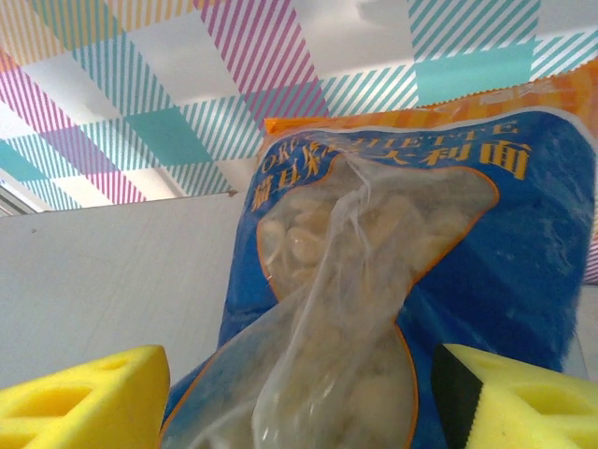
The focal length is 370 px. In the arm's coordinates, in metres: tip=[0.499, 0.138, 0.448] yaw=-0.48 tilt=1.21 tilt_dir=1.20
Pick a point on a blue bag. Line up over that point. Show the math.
Blue bag: at (523, 281)
Going straight down, the gripper lands at: (360, 437)
Offset right in the image ≈ 0.067 m
Offset up in the image ≈ 0.029 m
Image right, in the arm's axes = (cos(yaw), sin(yaw)) = (cos(-0.48), sin(-0.48)) = (0.887, -0.462)
Image up, in the arm's axes = (-sin(yaw), cos(yaw)) = (0.462, 0.887)
Move = offset right × image right + offset up × image up = 0.067 × (0.887, -0.462) + 0.029 × (0.462, 0.887) = (0.073, -0.005) m
New position = tip + move = (0.499, 0.138) + (0.073, -0.005) = (0.572, 0.133) m
Length of the move = √(0.073² + (-0.005)²) = 0.073 m
Lined up before the move (within 0.02 m)? 0.073 ≥ 0.02, so no
